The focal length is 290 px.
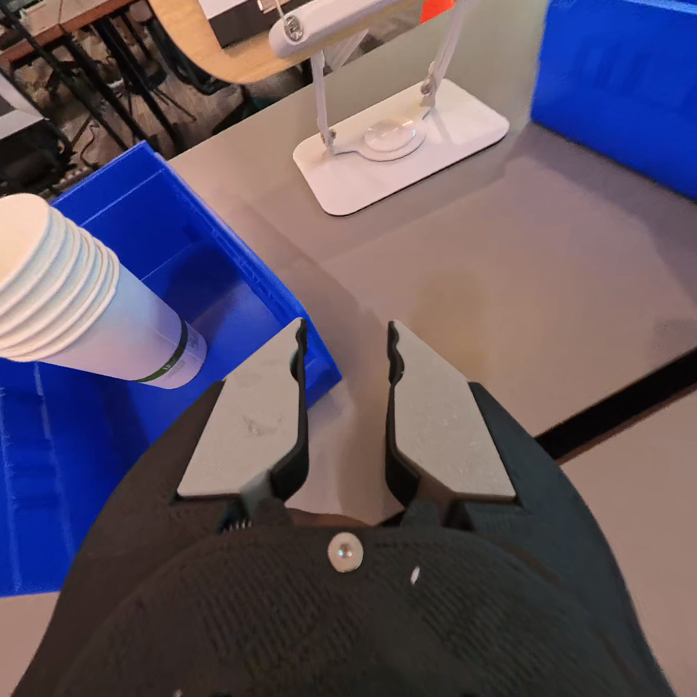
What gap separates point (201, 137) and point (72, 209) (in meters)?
2.348

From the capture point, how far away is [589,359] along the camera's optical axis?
0.209 meters

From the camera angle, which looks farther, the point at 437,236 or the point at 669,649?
the point at 437,236

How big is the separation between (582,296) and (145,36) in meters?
4.740

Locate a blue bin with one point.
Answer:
(233, 249)

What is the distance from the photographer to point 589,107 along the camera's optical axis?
0.857 feet

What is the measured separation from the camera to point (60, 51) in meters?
2.849

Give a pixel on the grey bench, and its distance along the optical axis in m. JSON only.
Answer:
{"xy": [490, 301], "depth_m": 0.244}

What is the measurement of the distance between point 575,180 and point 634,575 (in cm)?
31.0

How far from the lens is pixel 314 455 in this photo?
0.224m

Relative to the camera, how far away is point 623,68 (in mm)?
226

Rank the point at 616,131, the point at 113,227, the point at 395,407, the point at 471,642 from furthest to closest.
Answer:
the point at 113,227, the point at 616,131, the point at 395,407, the point at 471,642

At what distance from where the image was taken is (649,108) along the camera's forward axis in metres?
0.227

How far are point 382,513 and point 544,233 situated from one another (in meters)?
0.268

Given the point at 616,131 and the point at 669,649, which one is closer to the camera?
the point at 669,649

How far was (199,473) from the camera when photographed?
6.6 centimetres

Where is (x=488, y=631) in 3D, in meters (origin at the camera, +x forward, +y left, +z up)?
(0.041, -0.020, -0.040)

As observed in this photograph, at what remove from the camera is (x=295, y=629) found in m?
0.042

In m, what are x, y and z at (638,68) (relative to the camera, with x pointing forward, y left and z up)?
(0.219, -0.217, 0.210)
